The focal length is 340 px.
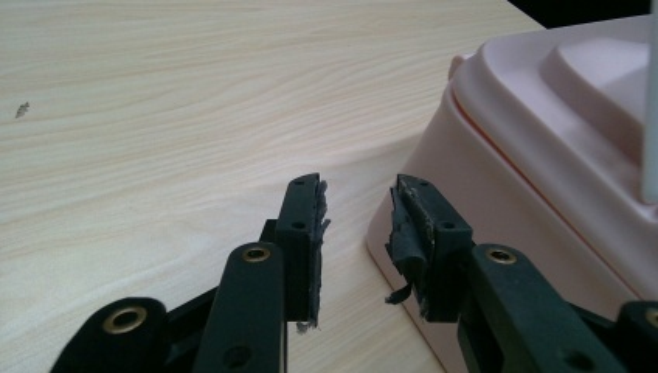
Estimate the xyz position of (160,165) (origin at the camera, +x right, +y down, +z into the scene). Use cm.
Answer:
(-11.6, -1.4, 23.3)

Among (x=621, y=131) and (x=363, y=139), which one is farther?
(x=363, y=139)

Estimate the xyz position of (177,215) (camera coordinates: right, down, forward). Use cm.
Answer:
(-9.6, 1.9, 21.5)

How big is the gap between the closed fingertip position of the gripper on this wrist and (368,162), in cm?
17.3

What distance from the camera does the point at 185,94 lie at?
27.9 cm

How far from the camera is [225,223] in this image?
0.220 m

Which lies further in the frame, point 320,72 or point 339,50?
point 339,50

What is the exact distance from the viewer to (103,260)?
0.621ft

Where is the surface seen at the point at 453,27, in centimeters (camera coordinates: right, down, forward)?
(18.1, -22.6, 47.7)

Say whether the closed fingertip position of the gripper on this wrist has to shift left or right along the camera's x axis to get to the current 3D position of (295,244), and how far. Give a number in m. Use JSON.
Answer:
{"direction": "left", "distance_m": 0.018}

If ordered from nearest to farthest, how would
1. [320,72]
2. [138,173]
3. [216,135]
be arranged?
[138,173]
[216,135]
[320,72]

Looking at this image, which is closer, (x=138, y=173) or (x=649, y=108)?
(x=649, y=108)

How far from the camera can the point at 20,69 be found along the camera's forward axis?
254 millimetres

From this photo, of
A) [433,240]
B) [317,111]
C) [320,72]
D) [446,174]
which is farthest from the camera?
[320,72]

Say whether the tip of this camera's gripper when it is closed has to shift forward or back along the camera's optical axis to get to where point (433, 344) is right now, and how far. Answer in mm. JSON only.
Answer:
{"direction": "forward", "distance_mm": 83}

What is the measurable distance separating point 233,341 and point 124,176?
0.695 ft

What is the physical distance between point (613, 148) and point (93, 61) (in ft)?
1.130

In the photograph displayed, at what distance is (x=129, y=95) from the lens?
0.264 metres

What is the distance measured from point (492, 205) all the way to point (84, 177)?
0.779 ft

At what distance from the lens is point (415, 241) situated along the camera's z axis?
0.084m

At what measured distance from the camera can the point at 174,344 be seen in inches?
2.50

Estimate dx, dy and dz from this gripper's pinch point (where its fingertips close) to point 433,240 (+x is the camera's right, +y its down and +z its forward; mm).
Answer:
(14, 6, -36)

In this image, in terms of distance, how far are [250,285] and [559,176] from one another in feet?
0.331

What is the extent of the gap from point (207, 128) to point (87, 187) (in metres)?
0.090

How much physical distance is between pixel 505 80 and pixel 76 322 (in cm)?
22.4

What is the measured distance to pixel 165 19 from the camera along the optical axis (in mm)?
333

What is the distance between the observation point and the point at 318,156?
272 mm
